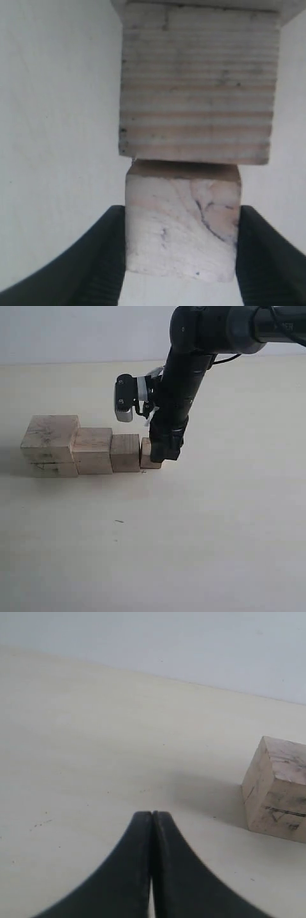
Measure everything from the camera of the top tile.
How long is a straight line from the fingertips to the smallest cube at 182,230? Measured at the fingertips, my distance to the smallest cube at 182,230 is 1.1 inches.
